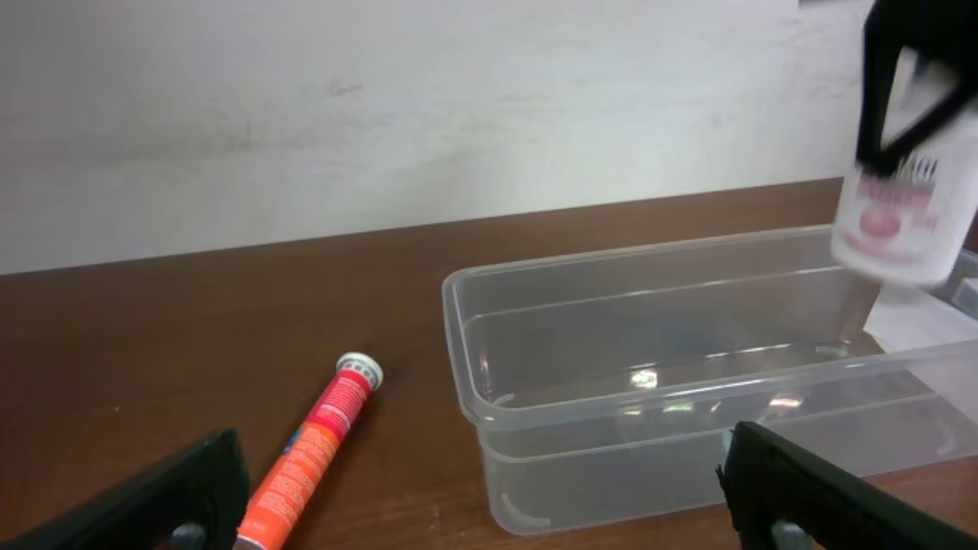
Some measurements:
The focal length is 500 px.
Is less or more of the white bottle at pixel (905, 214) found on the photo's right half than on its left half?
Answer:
more
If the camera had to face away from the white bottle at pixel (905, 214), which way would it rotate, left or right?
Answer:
left
